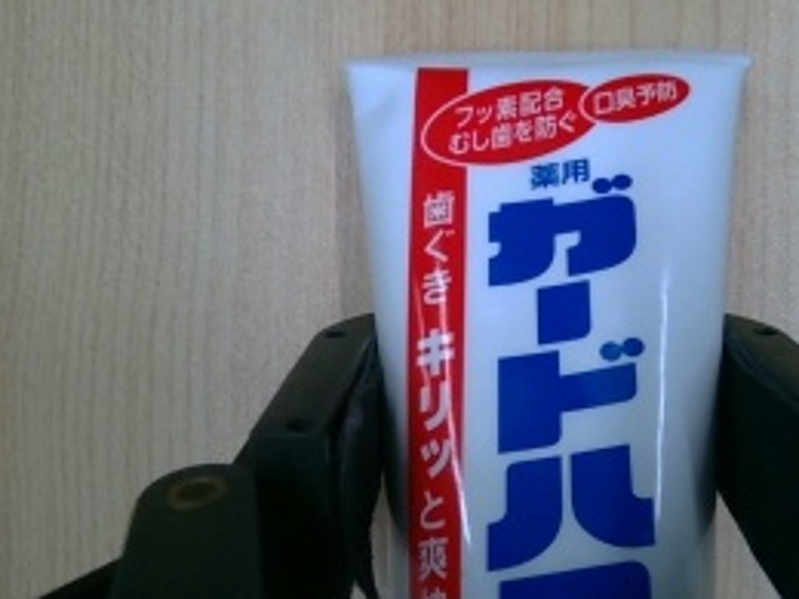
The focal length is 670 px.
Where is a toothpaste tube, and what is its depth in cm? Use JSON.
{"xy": [548, 155], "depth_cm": 9.1}
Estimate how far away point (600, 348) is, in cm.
8.8
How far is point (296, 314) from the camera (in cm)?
11.1
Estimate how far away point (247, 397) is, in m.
0.110
